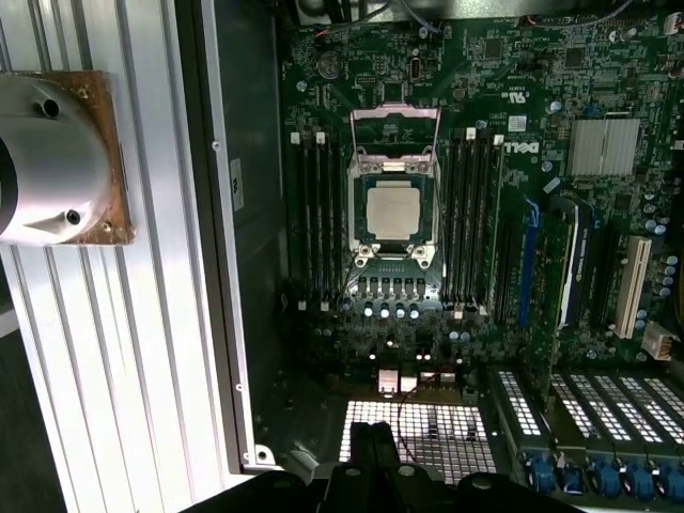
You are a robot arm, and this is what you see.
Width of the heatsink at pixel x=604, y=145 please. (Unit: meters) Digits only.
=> 0.047
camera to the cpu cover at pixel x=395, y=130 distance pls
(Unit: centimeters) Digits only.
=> 33.8
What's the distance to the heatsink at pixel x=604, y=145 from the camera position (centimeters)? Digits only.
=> 31.6
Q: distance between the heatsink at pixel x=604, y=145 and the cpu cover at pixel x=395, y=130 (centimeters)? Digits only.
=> 15.7
